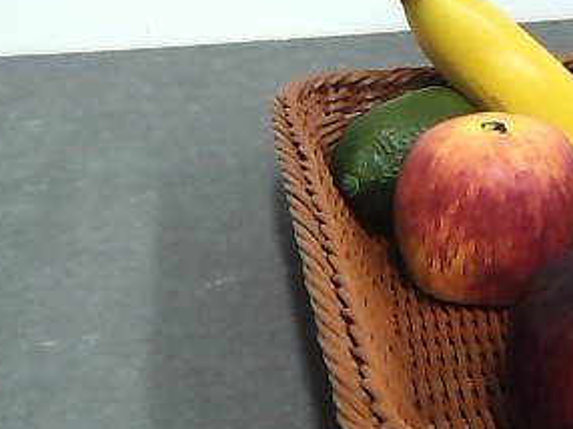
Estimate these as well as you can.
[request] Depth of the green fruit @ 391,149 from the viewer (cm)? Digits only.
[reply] 39.3
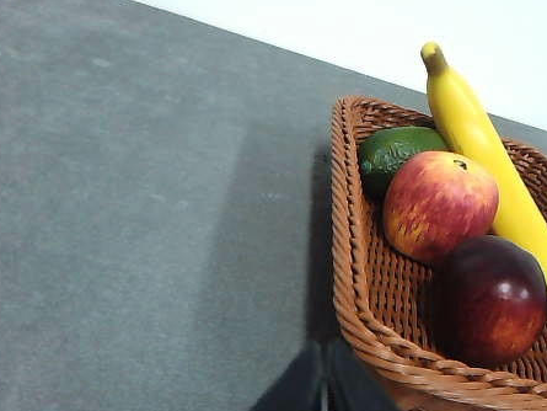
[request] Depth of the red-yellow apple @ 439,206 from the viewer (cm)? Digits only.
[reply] 32.6
